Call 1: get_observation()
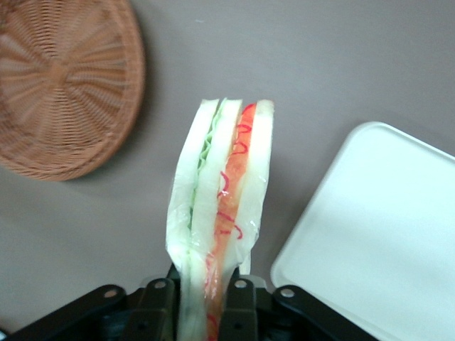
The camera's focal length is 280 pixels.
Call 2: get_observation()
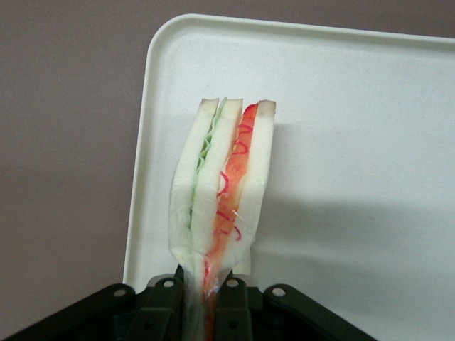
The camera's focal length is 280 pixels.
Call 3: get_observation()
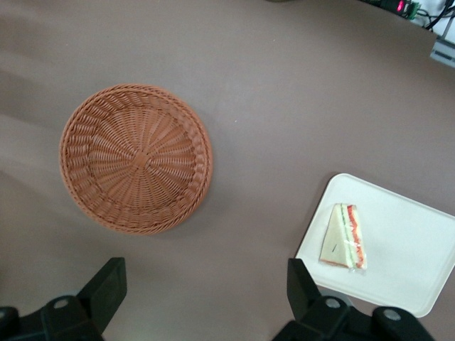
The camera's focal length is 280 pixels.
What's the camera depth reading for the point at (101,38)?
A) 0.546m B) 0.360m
A

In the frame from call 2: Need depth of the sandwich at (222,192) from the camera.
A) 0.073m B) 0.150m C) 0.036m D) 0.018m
B

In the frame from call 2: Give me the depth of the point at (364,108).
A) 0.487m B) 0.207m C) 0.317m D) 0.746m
B

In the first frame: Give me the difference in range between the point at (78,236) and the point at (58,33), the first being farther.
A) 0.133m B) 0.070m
B

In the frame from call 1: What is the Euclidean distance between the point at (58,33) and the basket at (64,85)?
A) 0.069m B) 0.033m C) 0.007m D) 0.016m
A

